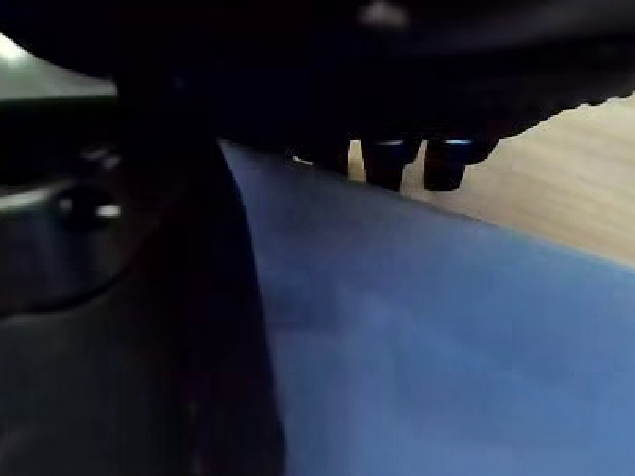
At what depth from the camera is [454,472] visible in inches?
4.85

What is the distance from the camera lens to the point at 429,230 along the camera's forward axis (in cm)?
11.8

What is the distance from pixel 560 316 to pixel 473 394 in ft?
0.096

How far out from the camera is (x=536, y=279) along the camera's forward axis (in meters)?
0.115

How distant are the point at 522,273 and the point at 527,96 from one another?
0.208ft

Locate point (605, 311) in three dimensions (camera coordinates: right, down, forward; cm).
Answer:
(7.0, 1.8, 11.4)

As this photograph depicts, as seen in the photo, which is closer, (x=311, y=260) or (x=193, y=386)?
(x=193, y=386)

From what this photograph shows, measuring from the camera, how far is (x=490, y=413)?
0.120 meters

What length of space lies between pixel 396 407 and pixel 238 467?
0.202 ft

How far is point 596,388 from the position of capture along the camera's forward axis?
116 mm

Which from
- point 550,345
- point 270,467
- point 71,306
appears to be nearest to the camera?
point 71,306

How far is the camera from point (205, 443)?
0.210 feet

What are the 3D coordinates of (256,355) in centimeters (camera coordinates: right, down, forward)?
(-1.0, 2.0, 7.8)

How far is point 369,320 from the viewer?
12.4 centimetres

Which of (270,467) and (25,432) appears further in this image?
(270,467)

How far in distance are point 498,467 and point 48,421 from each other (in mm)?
110

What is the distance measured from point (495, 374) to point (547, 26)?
0.091m

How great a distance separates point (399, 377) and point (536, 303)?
3.9cm

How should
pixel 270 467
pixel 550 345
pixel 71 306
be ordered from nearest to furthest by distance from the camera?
1. pixel 71 306
2. pixel 270 467
3. pixel 550 345

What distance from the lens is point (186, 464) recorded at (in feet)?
0.198

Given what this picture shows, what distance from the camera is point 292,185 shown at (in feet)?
0.391

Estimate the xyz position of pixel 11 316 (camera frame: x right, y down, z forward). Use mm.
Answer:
(-33, 9, 52)

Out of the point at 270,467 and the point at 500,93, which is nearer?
the point at 500,93
